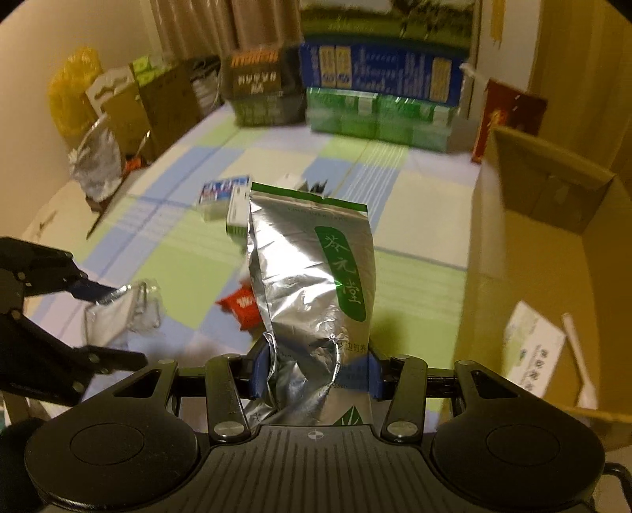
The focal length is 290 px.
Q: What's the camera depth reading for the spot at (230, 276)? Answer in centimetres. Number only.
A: 36.9
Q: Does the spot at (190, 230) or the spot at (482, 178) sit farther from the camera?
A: spot at (190, 230)
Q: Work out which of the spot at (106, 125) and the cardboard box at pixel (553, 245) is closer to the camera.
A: cardboard box at pixel (553, 245)
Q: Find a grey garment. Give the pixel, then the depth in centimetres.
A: Not in this picture.
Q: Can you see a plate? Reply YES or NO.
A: NO.
